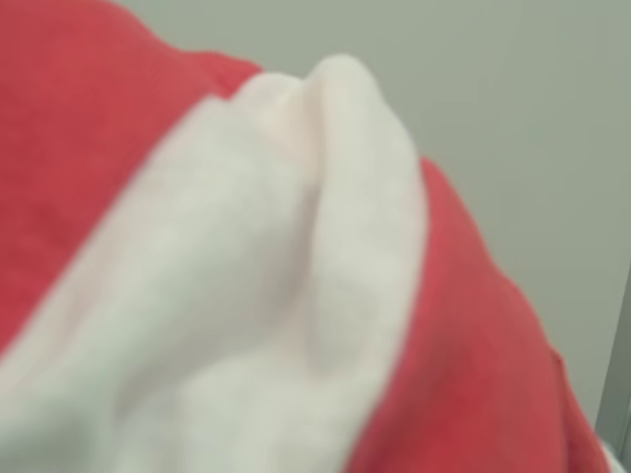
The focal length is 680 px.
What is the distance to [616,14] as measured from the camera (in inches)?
28.33

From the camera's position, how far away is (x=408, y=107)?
76.7 centimetres

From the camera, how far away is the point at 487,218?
0.770 m

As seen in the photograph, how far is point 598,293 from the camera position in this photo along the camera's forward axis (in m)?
0.782

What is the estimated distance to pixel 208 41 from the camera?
0.837 meters

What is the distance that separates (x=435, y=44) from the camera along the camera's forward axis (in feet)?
2.532

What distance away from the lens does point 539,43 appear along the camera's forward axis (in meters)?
0.744

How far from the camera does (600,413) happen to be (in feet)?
2.567

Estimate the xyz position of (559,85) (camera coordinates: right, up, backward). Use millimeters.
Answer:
(271, 168, -748)

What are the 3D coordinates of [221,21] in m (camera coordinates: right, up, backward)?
(-0.118, 0.268, -0.828)

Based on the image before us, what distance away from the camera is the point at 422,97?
788mm
